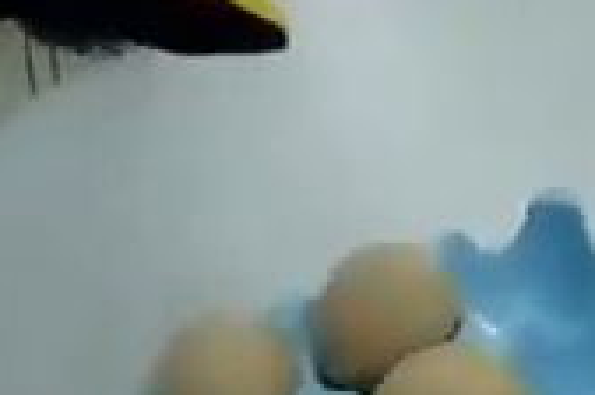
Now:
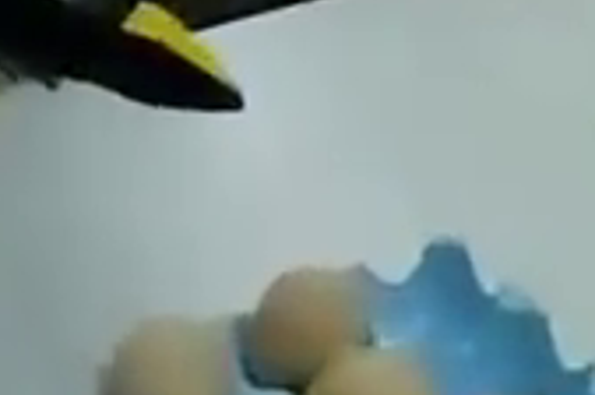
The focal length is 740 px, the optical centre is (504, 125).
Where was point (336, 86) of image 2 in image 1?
[436, 29]
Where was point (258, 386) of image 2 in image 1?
[327, 382]
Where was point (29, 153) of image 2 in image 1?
[114, 128]
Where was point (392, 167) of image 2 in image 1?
[496, 113]
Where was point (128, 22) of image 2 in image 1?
out of view
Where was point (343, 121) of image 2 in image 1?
[443, 66]
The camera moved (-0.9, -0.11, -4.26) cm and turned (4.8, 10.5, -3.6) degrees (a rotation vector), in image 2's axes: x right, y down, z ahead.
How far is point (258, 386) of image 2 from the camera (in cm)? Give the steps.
Match in image 1: (327, 382)
Lens distortion: too large to triangulate
Depth by eye: about 20.6 cm
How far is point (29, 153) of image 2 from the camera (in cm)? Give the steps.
Match in image 1: (114, 128)
Lens distortion: too large to triangulate
Depth by eye: about 40.1 cm
